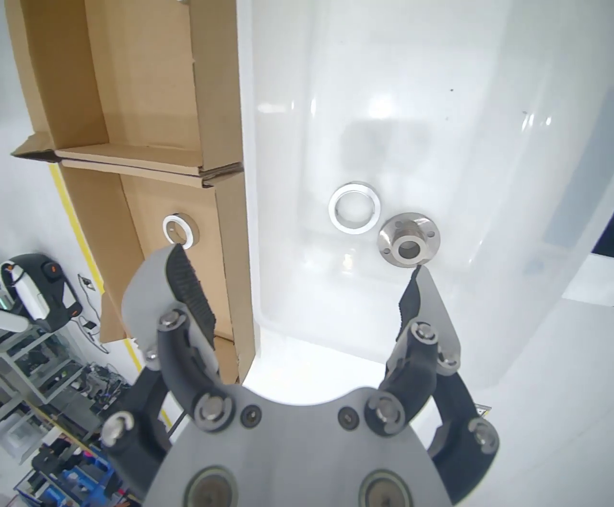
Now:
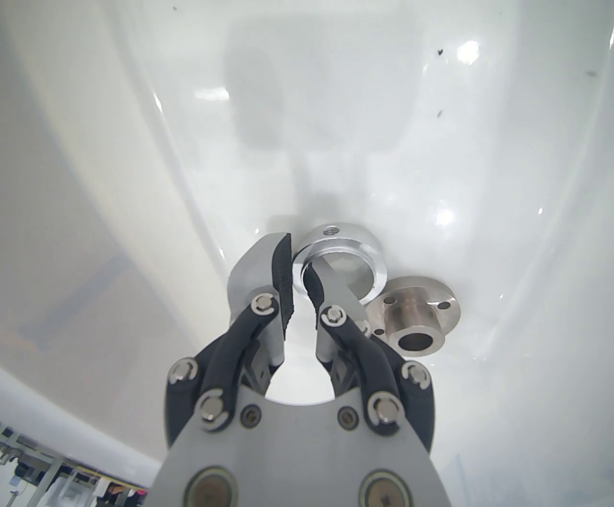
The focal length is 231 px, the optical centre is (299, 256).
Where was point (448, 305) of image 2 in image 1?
[433, 234]
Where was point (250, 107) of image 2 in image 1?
[357, 93]
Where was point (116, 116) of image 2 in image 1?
[286, 79]
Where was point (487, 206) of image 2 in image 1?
[463, 172]
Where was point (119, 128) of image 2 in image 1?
[284, 86]
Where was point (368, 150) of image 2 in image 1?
[408, 127]
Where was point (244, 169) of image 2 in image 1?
[341, 124]
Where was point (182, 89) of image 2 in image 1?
[327, 76]
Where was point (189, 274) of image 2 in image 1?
[277, 185]
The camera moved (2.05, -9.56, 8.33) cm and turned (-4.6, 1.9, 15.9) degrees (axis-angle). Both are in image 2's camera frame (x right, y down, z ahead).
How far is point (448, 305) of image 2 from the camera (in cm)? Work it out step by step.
Match in image 1: (433, 234)
Lens distortion: small
Without the rotation = (433, 234) rotated by (4.6, -1.9, -15.9) degrees = (412, 181)
Disparity in y = 181 - 305 = -124 px
Pixels from centre = 181 - 256 = -75 px
Depth = (focal length * move down - pixels from centre * move ahead) / disparity = (231 * (-9.56) - (-75) * 8.33) / (-124) = (-2208.36 - (-624.75)) / (-124) = -1583.61 / (-124) = 12.8 cm
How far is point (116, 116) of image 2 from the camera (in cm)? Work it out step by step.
Match in image 1: (286, 79)
Lens distortion: too large to triangulate
Depth ~ 9.7 cm
